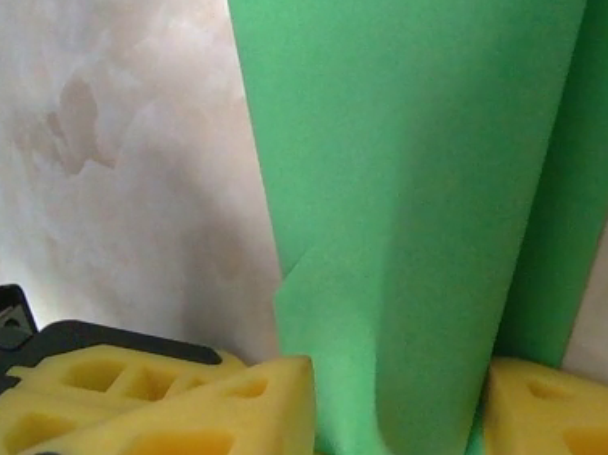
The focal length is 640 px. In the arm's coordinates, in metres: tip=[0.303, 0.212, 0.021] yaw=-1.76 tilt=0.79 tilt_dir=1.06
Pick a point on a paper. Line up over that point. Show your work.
Paper: at (444, 126)
Where the gripper would land: (399, 388)
Error right in the image: about 0.011 m
Error up in the image: about 0.041 m
Image right, in the arm's axes = (cos(yaw), sin(yaw)) = (cos(-1.76), sin(-1.76)) = (-0.188, -0.982)
Image up, in the arm's axes = (-sin(yaw), cos(yaw)) = (0.982, -0.188)
Move = error right * image right + error up * image up = 0.011 * (-0.188, -0.982) + 0.041 * (0.982, -0.188) = (0.038, -0.019) m
Target = tip + move = (0.303, 0.212) + (0.038, -0.019) = (0.341, 0.193) m
Length of the move = sqrt(0.038^2 + (-0.019)^2) = 0.042 m
Lined up before the move (within 0.02 m)? 0.042 >= 0.02, so no
